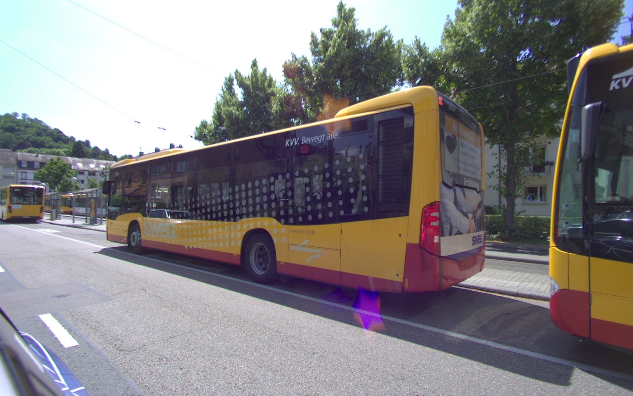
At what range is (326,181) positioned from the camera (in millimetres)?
5083

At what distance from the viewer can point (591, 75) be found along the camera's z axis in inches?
116

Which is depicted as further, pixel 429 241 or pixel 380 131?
pixel 380 131

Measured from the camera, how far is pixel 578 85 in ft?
9.99

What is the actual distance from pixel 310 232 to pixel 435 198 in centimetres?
204

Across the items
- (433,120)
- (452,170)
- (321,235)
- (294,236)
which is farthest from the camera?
(294,236)

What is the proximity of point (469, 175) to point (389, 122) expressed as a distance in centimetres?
156

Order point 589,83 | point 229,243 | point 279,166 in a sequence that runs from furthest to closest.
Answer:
point 279,166
point 229,243
point 589,83

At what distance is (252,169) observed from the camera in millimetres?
9085

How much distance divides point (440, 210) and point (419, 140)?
894mm

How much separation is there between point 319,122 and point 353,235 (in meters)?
1.86

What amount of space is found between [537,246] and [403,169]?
1308 cm

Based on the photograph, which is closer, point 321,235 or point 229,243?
point 321,235

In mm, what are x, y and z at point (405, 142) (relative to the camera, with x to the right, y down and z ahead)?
(1270, -726, 4472)

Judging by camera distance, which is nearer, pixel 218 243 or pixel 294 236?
pixel 294 236

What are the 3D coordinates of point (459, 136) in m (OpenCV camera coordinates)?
(2.11, -0.84, 4.70)

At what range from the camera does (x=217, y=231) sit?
6.95 m

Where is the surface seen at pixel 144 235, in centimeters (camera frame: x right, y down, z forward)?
(-480, 108, 945)

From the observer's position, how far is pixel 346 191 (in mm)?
5546

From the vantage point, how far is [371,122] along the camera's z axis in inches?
185

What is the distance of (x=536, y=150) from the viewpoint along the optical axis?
15513 mm

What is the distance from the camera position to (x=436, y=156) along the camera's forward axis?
13.4ft

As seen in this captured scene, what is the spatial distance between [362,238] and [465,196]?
1590 millimetres
